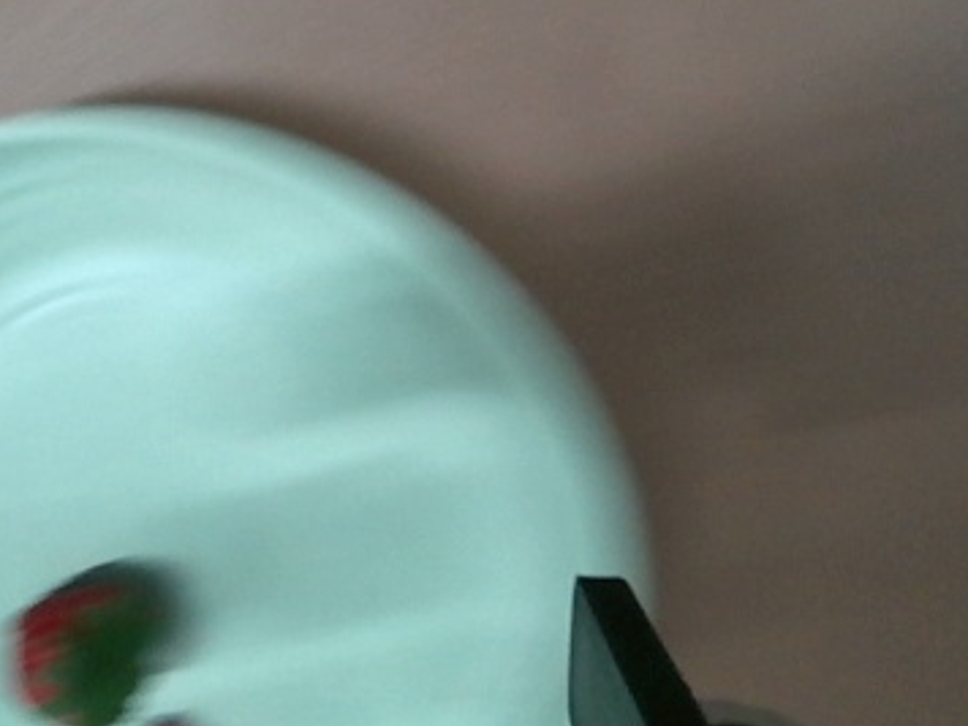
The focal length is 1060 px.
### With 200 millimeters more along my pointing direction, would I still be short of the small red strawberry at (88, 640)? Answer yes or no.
no

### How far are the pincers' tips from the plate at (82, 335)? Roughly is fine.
84 millimeters

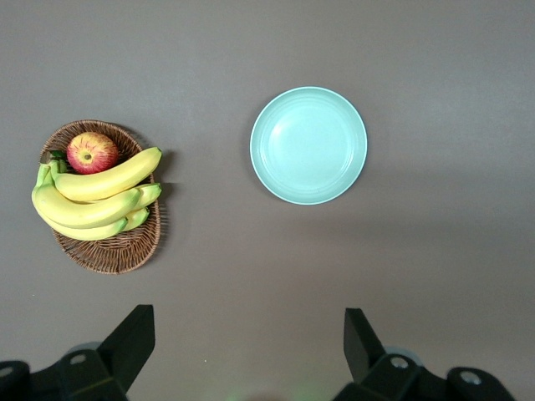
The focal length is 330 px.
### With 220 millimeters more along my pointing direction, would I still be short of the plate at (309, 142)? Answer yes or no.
yes

